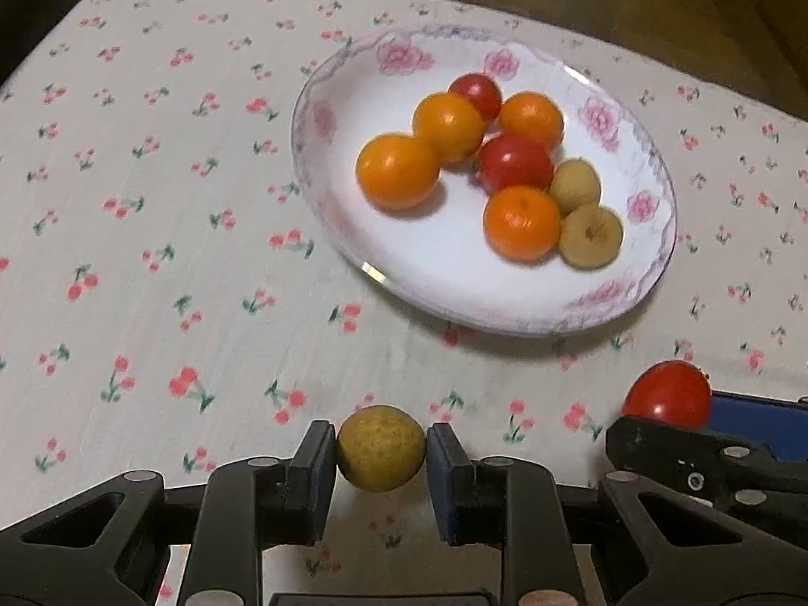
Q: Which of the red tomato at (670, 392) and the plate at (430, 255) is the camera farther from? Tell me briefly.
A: That would be the plate.
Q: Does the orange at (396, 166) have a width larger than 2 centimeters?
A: Yep
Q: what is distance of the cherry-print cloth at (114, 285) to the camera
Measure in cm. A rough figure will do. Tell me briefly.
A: Its depth is about 22 centimeters.
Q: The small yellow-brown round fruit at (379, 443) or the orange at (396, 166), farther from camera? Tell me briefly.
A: The more distant is the orange.
